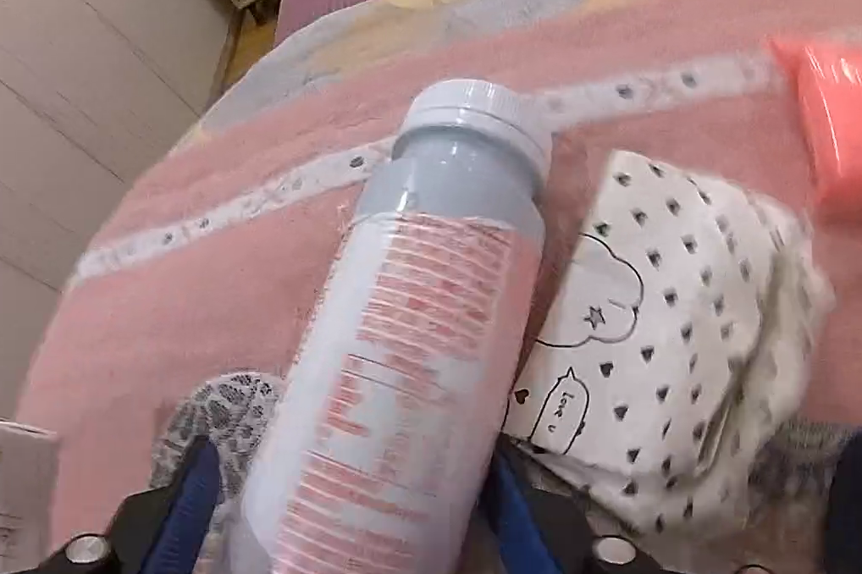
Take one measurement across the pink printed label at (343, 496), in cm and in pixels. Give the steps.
Real size ≈ 4.3 cm
Endpoints: (252, 467), (463, 536)
Apparent size = √((463 − 252)² + (536 − 467)²) = 222 px
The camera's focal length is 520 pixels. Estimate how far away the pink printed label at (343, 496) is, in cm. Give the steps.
Distance = focal length × real size / apparent size = 520 × 4.3 / 222 = 10.1 cm
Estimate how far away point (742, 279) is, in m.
0.10
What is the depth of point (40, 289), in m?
0.91
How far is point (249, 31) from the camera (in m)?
1.73
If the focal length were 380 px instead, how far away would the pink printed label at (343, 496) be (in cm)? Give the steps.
Distance = focal length × real size / apparent size = 380 × 4.3 / 222 = 7.4 cm
